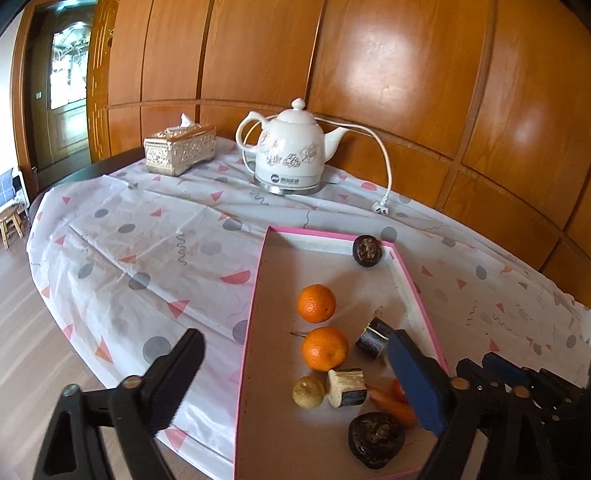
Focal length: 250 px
Give the depth of pixel (165, 134) relative to the camera. Roughly is fine. Reply in plain English.
The distance between the camera and pixel (165, 134) comes out to 50 centimeters.

Tell me which of pixel (315, 335) and pixel (346, 178) is more distant from the lens. Reply in plain English.
Of pixel (315, 335) and pixel (346, 178), the one farther from the camera is pixel (346, 178).

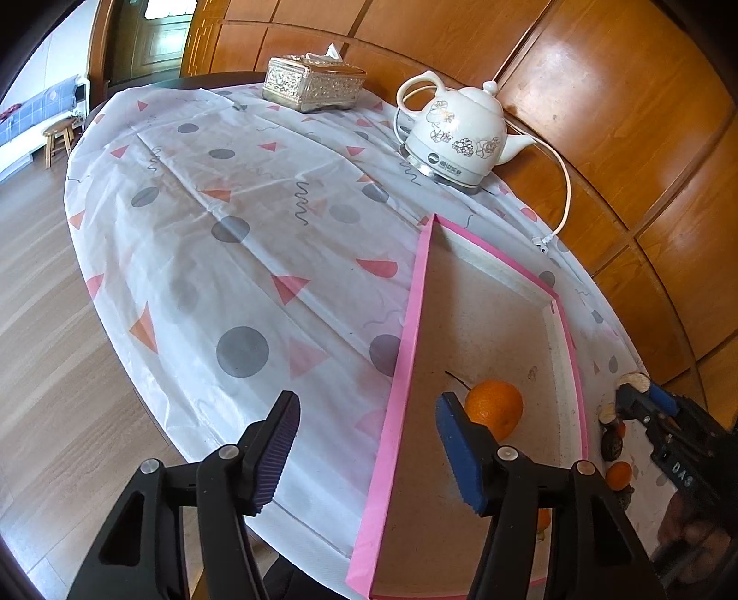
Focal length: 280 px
Give the depth of pixel (581, 300) relative to the camera. Roughly is fine. Reply in plain English.
The distance between the camera and pixel (581, 300) comes out to 35 centimeters.

Tell me which of pixel (288, 119) and pixel (369, 228) is more distant from the lens. Reply in plain English.
Of pixel (288, 119) and pixel (369, 228), the one farther from the camera is pixel (288, 119).

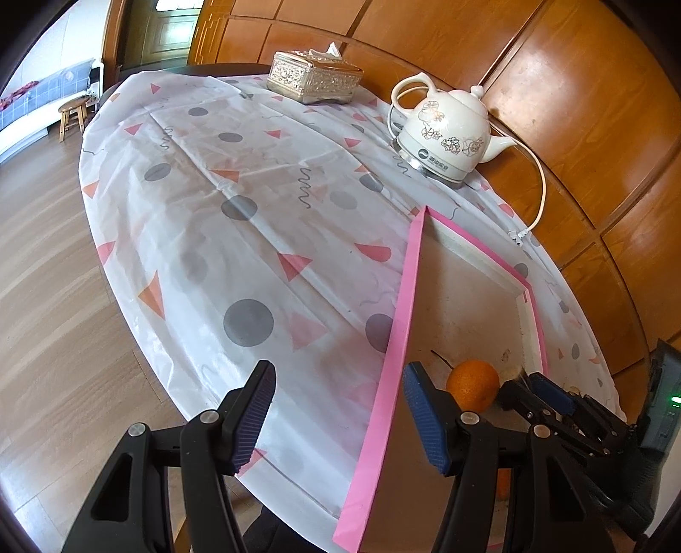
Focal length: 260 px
Give the depth of pixel (243, 417) relative to the camera. Roughly is fine. Reply in plain English.
The distance between the camera and pixel (243, 417) comes out to 8 centimeters.

Tell me which of pixel (470, 334) and pixel (290, 351) is more distant from the lens. Reply in plain English.
Of pixel (470, 334) and pixel (290, 351), the one farther from the camera is pixel (470, 334).

